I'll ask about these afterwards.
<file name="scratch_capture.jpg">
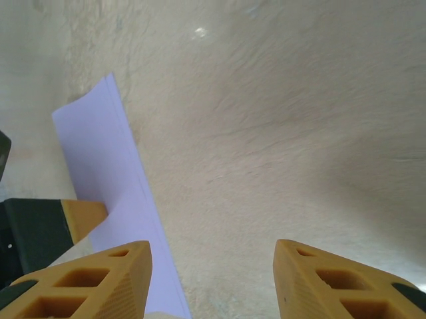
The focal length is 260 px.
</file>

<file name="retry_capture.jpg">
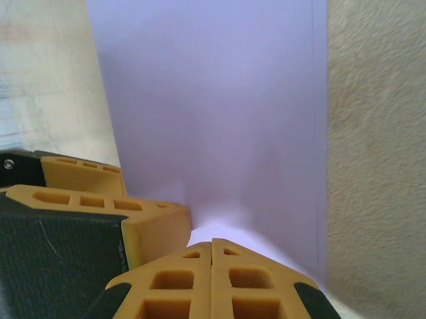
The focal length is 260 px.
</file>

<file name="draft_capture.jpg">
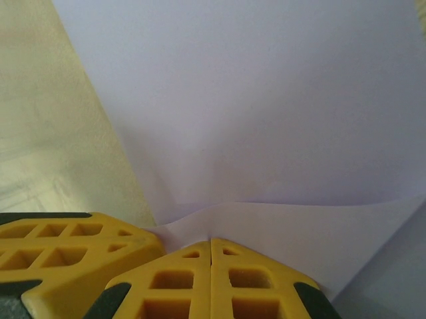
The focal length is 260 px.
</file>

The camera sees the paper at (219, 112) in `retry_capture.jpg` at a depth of ten centimetres.
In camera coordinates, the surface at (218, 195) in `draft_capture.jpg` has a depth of eight centimetres.
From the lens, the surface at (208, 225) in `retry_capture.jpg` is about twelve centimetres away.
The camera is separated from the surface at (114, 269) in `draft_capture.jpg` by eight centimetres.
